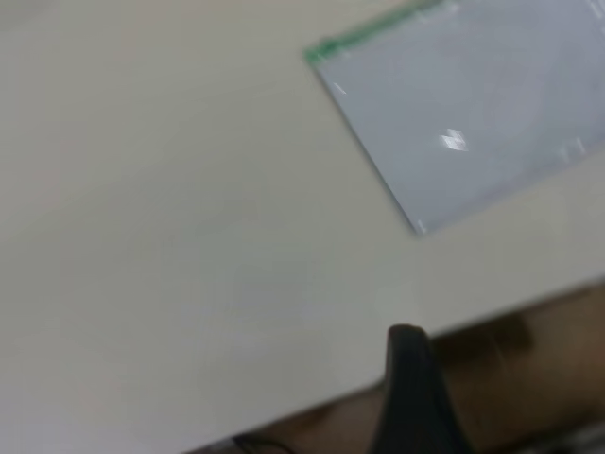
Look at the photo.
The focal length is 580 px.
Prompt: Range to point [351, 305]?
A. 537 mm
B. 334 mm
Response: A

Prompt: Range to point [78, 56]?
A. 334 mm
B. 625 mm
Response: B

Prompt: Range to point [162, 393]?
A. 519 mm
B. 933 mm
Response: A

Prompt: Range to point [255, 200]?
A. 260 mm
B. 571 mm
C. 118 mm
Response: B

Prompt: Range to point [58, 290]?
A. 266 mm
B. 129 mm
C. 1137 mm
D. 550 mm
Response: D

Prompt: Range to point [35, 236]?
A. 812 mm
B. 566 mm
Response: B

